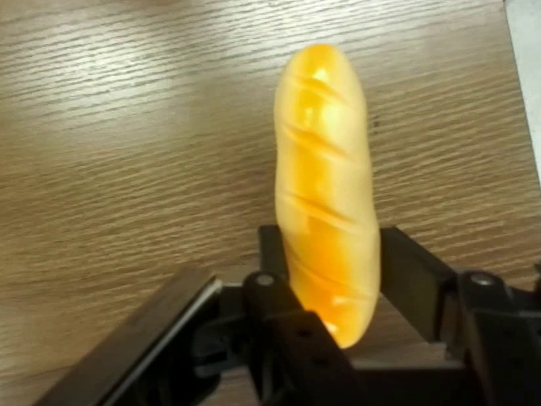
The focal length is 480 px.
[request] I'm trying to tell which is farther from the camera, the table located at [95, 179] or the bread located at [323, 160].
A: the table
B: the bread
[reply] A: the table
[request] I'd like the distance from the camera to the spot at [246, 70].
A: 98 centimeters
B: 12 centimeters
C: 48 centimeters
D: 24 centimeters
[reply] D: 24 centimeters
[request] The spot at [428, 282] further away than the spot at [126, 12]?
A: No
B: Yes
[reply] A: No
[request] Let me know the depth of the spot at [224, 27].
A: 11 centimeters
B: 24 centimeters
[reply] B: 24 centimeters
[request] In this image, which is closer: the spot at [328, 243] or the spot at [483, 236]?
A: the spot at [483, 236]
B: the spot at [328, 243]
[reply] B: the spot at [328, 243]
